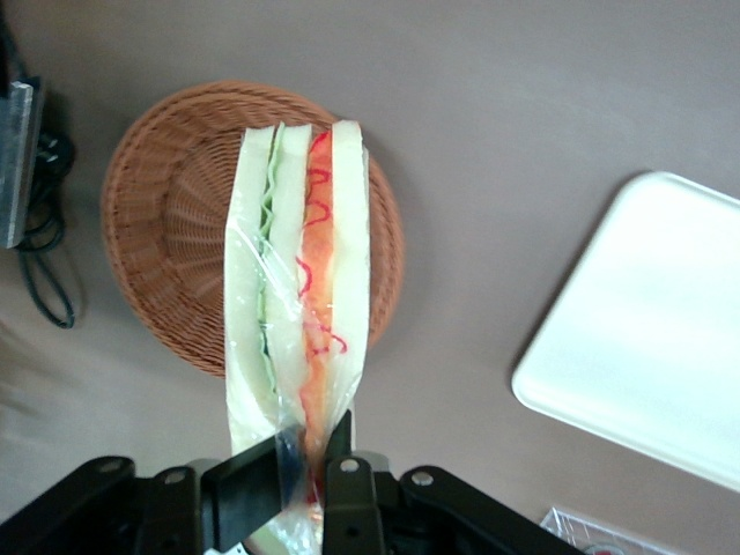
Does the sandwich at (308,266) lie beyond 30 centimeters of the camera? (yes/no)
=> No.
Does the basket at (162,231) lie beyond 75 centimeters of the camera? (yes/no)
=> No.
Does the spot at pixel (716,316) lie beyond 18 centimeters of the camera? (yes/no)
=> Yes.
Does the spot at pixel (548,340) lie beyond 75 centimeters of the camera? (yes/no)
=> No.
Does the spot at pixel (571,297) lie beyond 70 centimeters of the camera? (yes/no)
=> No.
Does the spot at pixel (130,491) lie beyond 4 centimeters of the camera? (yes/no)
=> Yes.
